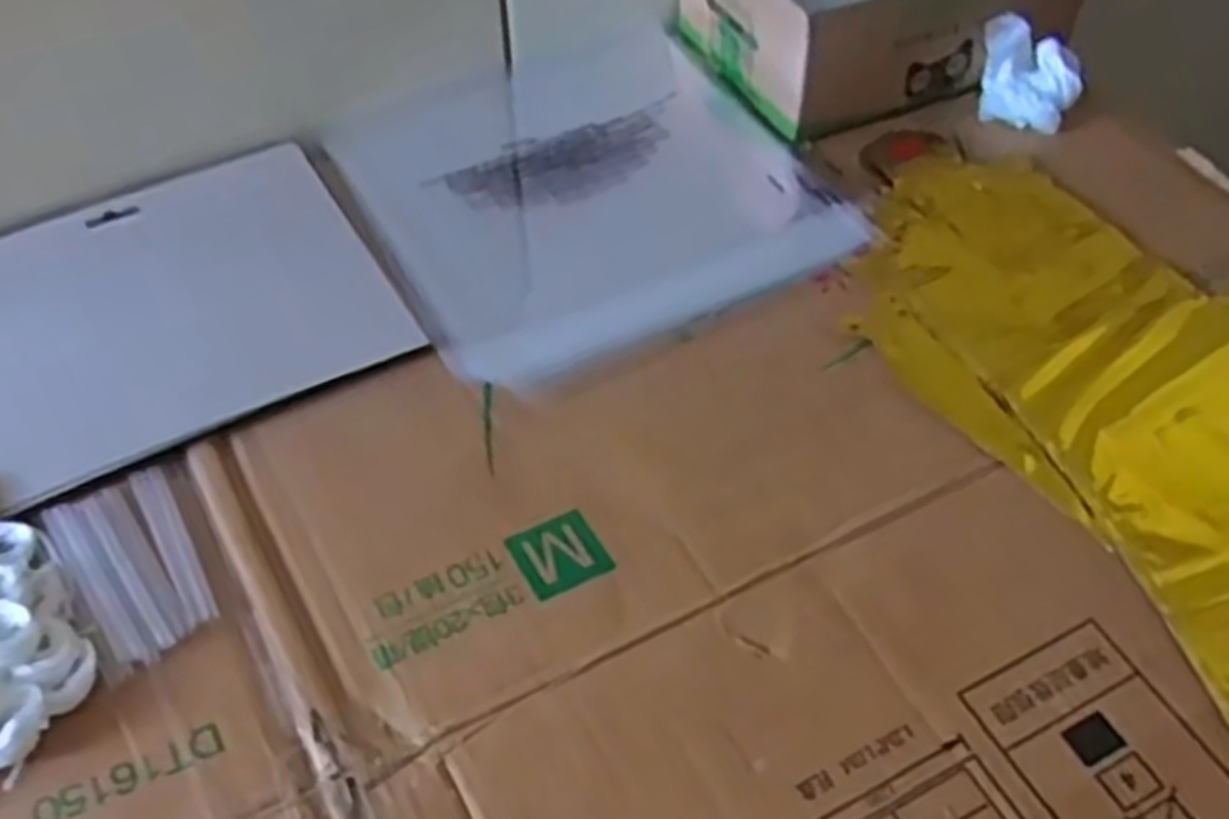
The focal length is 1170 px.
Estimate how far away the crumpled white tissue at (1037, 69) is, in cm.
60.9
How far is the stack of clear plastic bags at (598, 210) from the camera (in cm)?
58.9
